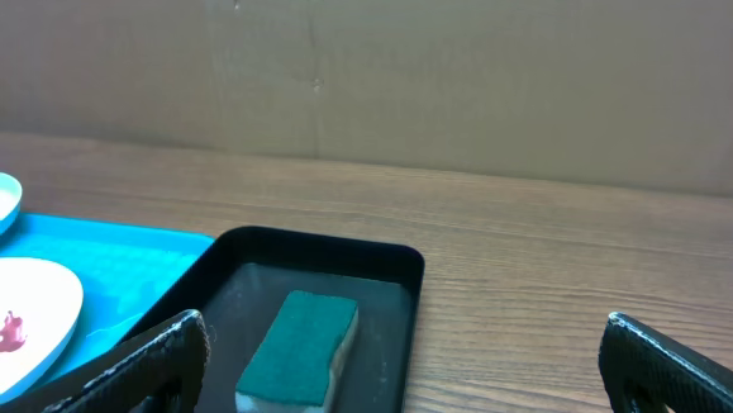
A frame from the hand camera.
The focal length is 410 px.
### Robot, how far are your fingertips from the green sponge?
Around 19.3 centimetres

### How far does the white plate near 41,286 sit to either side of the jaws?
Left 30.1 centimetres

### The black tray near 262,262, relative to the gripper: left side or right side?
Left

### With 60 centimetres more along my pointing direction, would I still be short of the black tray? Write 1 for yes and 0 for no.
0

